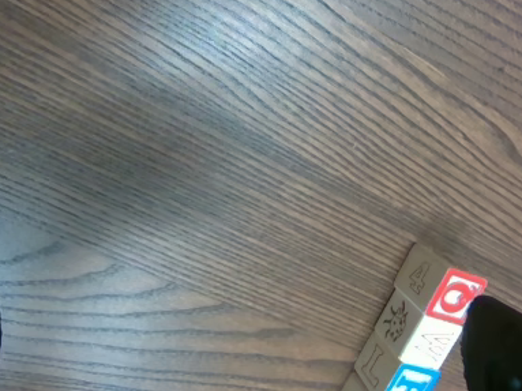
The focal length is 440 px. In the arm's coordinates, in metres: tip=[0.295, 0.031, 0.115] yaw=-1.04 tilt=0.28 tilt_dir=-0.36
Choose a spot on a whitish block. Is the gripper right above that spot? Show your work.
Whitish block: pixel (428, 342)
Spot straight below the gripper: (166, 161)
Offset right in the image ≈ 0.138 m
Offset up in the image ≈ -0.104 m
Image right, in the arm's axes = (cos(yaw), sin(yaw)) = (cos(-1.04), sin(-1.04)) = (0.506, -0.862)
Image up, in the arm's axes = (-sin(yaw), cos(yaw)) = (0.862, 0.506)
Move = offset right * image right + offset up * image up = 0.138 * (0.506, -0.862) + (-0.104) * (0.862, 0.506) = (-0.020, -0.172) m
New position = tip + move = (0.295, 0.031) + (-0.020, -0.172) = (0.275, -0.141) m
Distance to move = sqrt((-0.020)^2 + (-0.172)^2) = 0.173 m
Lined up (within 0.02 m)? 0.173 >= 0.02, so no
